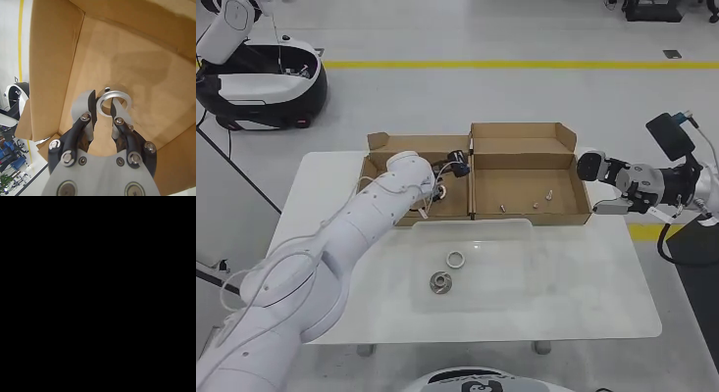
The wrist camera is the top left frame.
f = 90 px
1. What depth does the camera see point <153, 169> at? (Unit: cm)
5.7 centimeters
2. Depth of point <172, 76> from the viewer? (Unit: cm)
9.9 centimeters
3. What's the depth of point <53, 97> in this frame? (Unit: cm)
18.4 centimeters
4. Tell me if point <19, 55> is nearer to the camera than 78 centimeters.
no
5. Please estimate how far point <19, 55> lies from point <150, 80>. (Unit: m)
2.079 meters
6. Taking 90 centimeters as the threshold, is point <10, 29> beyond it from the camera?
yes
